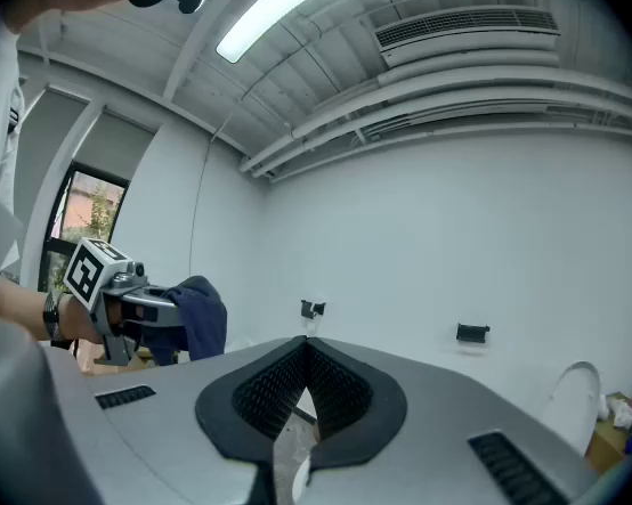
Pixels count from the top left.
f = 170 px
Question: From the camera, how far is the spot at pixel (348,364) in meters? Digits only.
Answer: 0.07

Question: From the camera, how far is the cloth located at (201,312) in meters? Digits only.
Answer: 0.17

Question: From the camera, how far is the spot at pixel (463,312) in meters? Digits only.
Answer: 0.81

Question: From the camera, how far is the spot at pixel (233,311) in meters? Digits only.
Answer: 1.82

Question: From the camera, how far is the spot at pixel (261,266) in meters? Digits only.
Answer: 1.96

Question: From the camera, how far is the spot at pixel (178,204) in meters? Digits only.
Answer: 1.41

